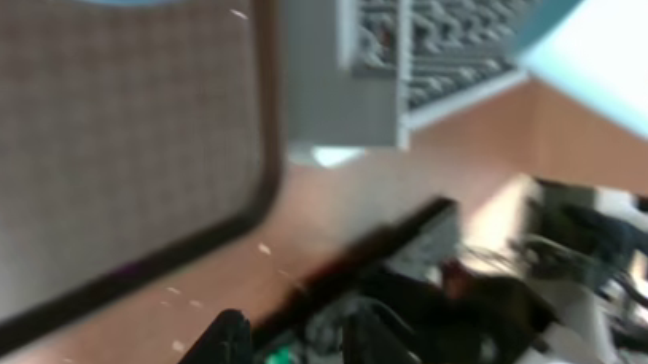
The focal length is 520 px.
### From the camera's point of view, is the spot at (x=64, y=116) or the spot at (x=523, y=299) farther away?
The spot at (x=523, y=299).

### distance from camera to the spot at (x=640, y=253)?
310.3 centimeters.

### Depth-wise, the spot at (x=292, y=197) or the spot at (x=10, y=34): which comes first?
The spot at (x=10, y=34).

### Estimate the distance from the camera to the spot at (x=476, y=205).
75.2 centimeters.

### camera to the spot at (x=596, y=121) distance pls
87.2 centimeters.

